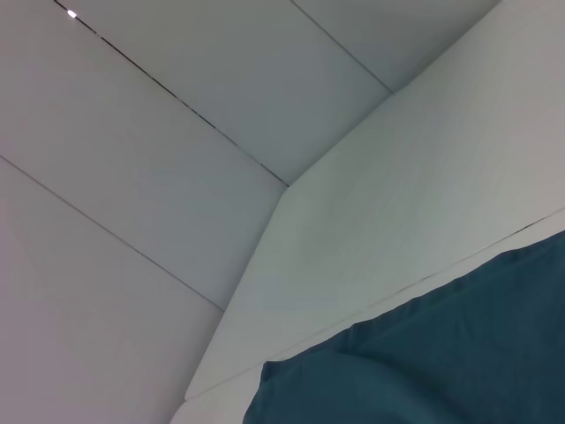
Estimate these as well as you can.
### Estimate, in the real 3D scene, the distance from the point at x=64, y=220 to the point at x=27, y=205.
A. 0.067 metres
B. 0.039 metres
A.

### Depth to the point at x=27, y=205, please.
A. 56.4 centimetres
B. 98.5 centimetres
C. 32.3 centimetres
B.

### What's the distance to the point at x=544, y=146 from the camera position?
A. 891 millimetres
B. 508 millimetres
B.

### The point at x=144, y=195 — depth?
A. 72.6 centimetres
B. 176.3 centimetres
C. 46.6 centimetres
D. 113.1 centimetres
D.

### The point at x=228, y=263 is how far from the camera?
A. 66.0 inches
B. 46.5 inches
B.

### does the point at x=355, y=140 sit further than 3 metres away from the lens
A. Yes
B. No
B.

